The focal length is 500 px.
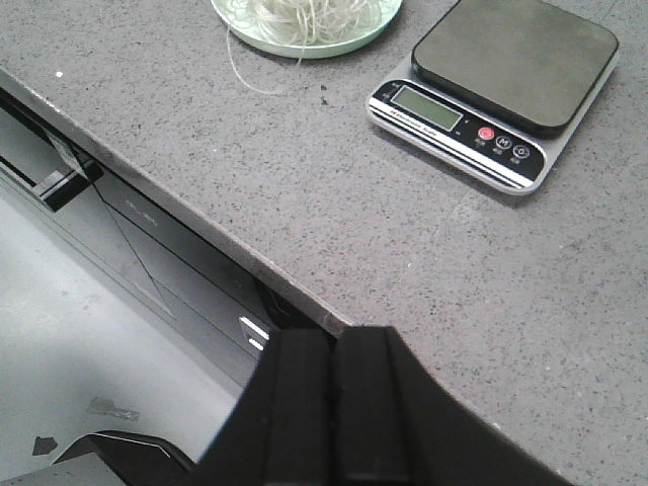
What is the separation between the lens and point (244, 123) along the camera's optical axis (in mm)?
411

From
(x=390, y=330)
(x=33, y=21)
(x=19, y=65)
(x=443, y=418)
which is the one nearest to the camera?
(x=443, y=418)

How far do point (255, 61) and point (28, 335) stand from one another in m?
1.03

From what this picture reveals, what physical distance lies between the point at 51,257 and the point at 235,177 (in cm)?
109.5

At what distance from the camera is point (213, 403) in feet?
3.60

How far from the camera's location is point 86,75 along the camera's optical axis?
434 millimetres

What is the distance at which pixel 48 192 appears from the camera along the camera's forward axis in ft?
2.12

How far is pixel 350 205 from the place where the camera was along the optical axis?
37.2cm

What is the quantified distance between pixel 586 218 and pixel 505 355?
131 millimetres

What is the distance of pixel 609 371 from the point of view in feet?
1.03

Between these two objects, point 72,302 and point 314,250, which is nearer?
point 314,250

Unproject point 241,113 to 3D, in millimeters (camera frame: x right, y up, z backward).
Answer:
(-66, 98, -417)

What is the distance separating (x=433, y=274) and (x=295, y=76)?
21.8cm

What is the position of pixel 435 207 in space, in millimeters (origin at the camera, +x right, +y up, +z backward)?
(86, 18, -373)

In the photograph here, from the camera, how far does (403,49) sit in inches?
18.20

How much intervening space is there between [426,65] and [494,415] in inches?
10.37

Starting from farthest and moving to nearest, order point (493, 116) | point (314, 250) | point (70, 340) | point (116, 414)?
point (70, 340) > point (116, 414) > point (493, 116) > point (314, 250)

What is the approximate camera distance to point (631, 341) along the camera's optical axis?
32.3 centimetres

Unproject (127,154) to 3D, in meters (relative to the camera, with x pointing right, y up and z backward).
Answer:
(-0.151, 0.060, -0.390)

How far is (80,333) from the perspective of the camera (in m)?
1.18

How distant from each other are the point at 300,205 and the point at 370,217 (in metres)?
0.05

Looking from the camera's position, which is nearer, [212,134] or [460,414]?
[460,414]

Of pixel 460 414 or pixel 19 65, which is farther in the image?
pixel 19 65
